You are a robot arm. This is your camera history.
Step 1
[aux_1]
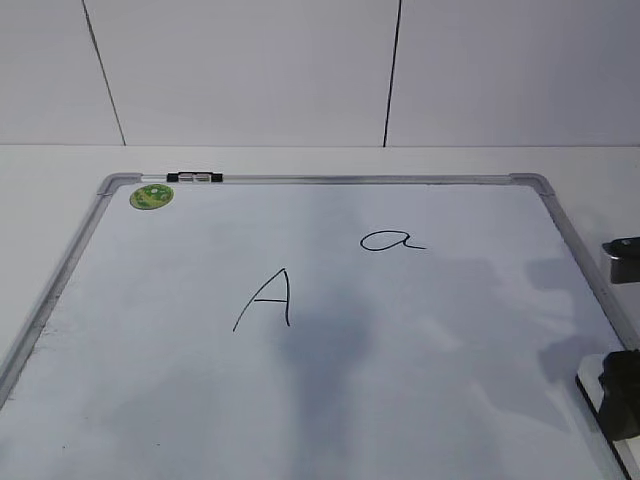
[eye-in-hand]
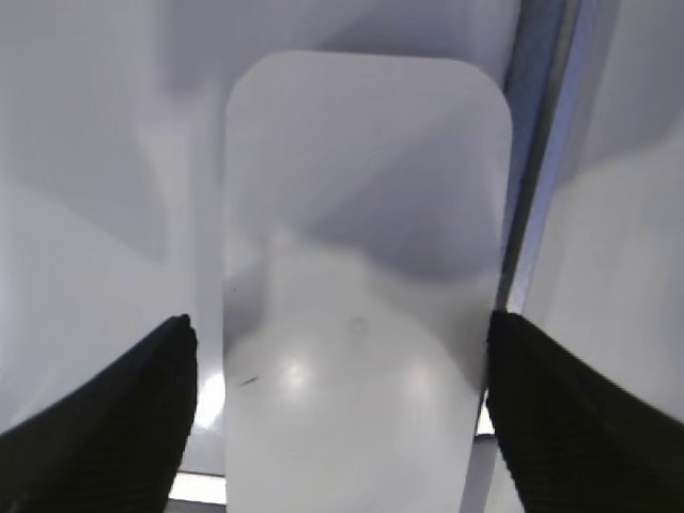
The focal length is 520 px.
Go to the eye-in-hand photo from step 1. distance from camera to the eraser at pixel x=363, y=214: 117 millimetres
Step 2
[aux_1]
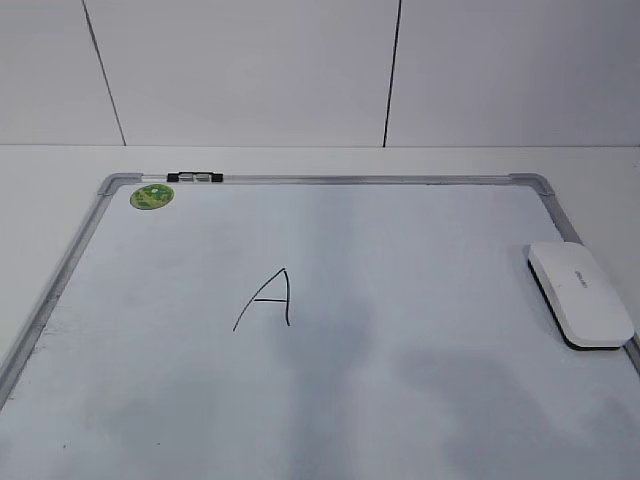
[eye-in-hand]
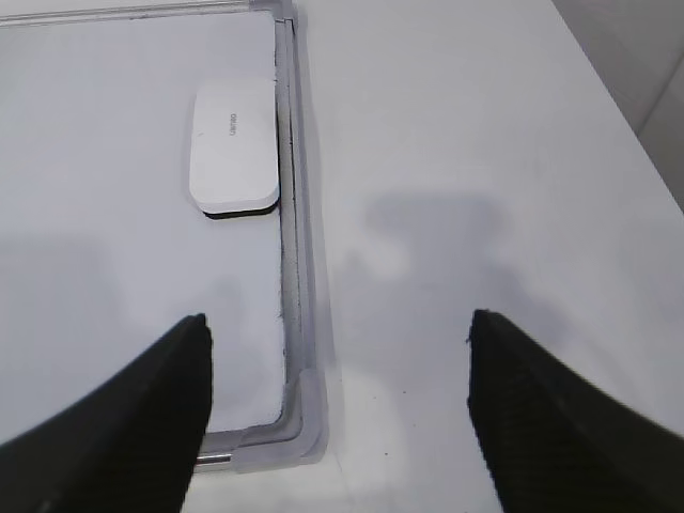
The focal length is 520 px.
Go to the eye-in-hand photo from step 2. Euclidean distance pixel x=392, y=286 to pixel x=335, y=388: 79 millimetres
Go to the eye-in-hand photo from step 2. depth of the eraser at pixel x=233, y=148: 381 millimetres
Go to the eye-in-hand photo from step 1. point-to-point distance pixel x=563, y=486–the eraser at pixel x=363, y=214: 63 millimetres
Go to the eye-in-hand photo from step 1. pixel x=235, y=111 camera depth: 116 millimetres
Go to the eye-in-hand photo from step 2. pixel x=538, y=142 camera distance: 431 millimetres
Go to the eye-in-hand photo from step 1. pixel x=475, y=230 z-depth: 118 millimetres
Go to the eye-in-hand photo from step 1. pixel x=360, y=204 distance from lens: 116 millimetres
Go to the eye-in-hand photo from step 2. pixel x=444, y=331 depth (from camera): 334 millimetres
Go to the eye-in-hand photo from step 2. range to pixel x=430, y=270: 360 millimetres
